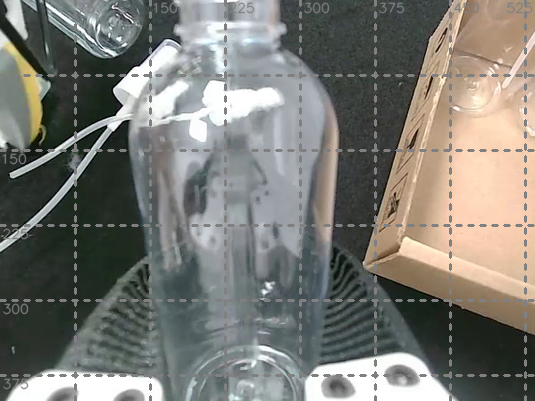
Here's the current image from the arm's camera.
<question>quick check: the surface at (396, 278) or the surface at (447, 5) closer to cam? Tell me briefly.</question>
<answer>Closer: the surface at (396, 278)</answer>
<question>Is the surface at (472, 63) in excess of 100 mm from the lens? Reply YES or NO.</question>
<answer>YES</answer>
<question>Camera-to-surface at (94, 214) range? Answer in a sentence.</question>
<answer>I'd estimate 202 mm.</answer>
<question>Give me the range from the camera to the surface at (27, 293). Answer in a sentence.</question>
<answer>I'd say 190 mm.</answer>
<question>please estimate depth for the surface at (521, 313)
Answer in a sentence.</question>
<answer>That's 175 mm.</answer>
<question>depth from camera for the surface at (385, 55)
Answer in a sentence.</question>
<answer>The camera is 231 mm from the surface at (385, 55).</answer>
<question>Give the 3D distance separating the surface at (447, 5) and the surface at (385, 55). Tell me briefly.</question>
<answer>54 mm or so.</answer>
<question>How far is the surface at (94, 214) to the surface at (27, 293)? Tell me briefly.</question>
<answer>Around 46 mm.</answer>
